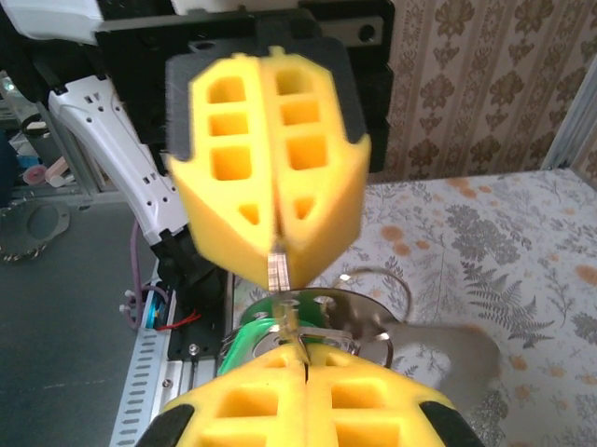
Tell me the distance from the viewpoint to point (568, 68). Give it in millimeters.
It's about 697 mm away.

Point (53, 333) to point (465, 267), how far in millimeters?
Best guess: 613 mm.

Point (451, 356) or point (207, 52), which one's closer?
Point (207, 52), by the look of it.

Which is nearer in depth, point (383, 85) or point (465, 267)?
Point (383, 85) is in front.

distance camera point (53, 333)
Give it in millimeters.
The camera is 501 mm from point (53, 333).

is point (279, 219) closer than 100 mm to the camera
yep

